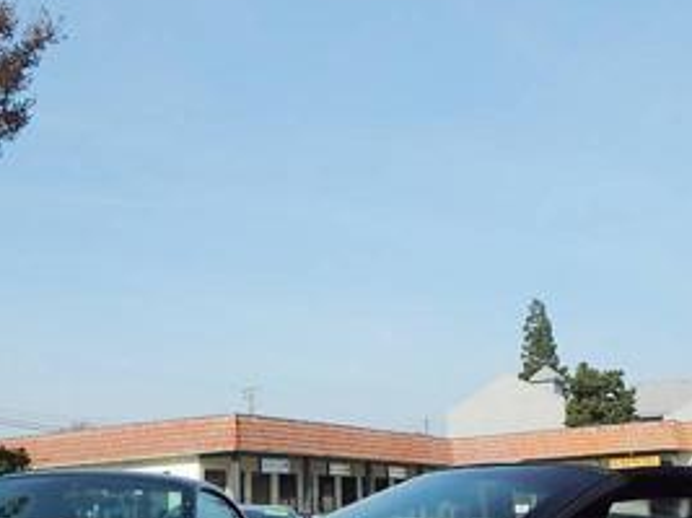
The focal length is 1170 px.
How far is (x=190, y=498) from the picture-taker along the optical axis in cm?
660

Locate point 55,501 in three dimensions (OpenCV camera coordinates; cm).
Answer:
(-158, 133, 642)

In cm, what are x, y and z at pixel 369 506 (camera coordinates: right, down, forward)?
(8, 86, 402)

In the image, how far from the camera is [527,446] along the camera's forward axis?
44092 millimetres

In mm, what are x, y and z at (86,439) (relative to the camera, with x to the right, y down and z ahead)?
(-8177, 5747, 37366)

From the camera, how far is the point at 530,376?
75.7 m

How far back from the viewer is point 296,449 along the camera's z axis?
36.4 meters

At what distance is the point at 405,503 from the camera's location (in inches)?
153

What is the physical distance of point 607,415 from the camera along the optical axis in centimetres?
6118

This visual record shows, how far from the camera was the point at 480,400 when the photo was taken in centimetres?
7080

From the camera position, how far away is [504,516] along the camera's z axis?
3470mm

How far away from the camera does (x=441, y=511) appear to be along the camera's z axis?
3.68 metres
